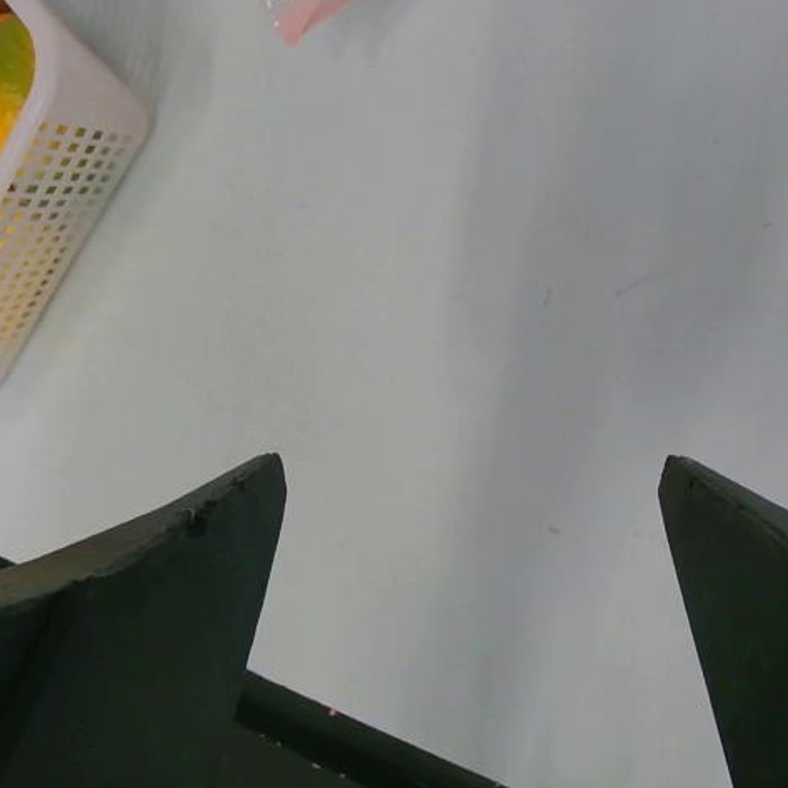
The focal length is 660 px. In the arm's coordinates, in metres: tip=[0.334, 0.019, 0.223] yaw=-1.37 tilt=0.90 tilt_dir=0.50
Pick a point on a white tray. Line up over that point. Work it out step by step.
White tray: at (75, 139)
Where the gripper would land: (610, 399)
Error right in the picture ≈ -0.297 m
Error up in the picture ≈ 0.151 m
Picture right, in the arm's axes = (cos(yaw), sin(yaw)) = (cos(-1.37), sin(-1.37)) = (0.199, -0.980)
Picture up, in the arm's axes = (-sin(yaw), cos(yaw)) = (0.980, 0.199)
Move = error right × picture right + error up × picture up = -0.297 × (0.199, -0.980) + 0.151 × (0.980, 0.199) = (0.089, 0.321) m
Goal = tip + move = (0.334, 0.019) + (0.089, 0.321) = (0.423, 0.340) m
Length of the move = √(0.089² + 0.321²) = 0.333 m
Lined up to begin with (within 0.02 m)? 0.333 ≥ 0.02, so no
